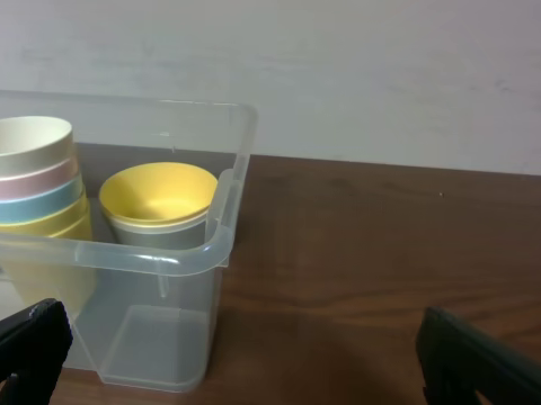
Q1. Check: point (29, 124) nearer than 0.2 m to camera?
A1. No.

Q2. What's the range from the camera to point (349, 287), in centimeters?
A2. Approx. 35.8 cm.

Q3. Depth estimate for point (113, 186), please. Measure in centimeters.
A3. Approx. 35.7 cm.

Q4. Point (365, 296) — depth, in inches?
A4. Approx. 13.7 in.

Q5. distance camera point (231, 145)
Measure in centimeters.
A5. Approx. 40.1 cm.

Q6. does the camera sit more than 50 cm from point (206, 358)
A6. No.

